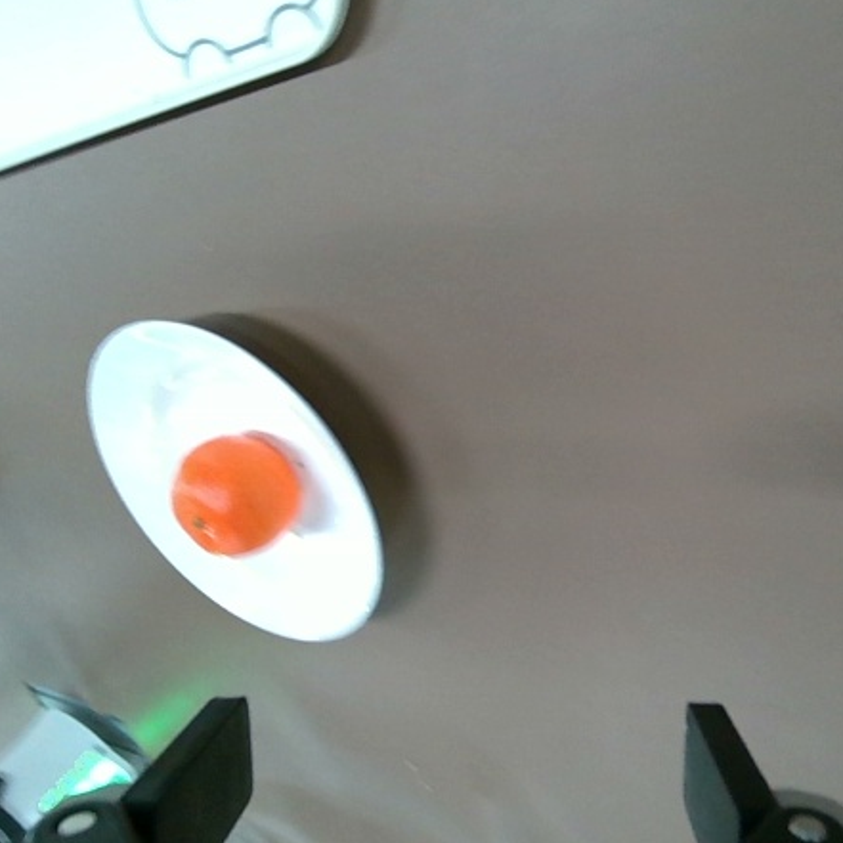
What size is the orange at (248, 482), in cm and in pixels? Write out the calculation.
Actual span ≈ 6.7 cm
Opposite edges: (186, 532), (283, 455)
Span in the image = √((283 - 186)² + (532 - 455)²) = 124 px
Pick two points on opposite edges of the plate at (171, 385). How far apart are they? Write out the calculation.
Actual span ≈ 22.1 cm
Opposite edges: (108, 337), (363, 621)
Span in the image = √((363 - 108)² + (621 - 337)²) = 382 px
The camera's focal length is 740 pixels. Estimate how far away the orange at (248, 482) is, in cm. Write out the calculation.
Depth = focal length × actual span / span in the image = 740 × 6.7 / 124 = 40.0 cm
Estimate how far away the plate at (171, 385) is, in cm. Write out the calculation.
Depth = focal length × actual span / span in the image = 740 × 22.1 / 382 = 42.8 cm
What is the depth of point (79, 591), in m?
0.681
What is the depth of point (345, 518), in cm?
41.7
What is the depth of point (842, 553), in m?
0.310
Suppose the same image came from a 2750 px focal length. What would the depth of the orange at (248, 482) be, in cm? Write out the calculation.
Depth = focal length × actual span / span in the image = 2750 × 6.7 / 124 = 148.6 cm
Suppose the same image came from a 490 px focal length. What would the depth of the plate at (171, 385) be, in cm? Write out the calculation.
Depth = focal length × actual span / span in the image = 490 × 22.1 / 382 = 28.3 cm
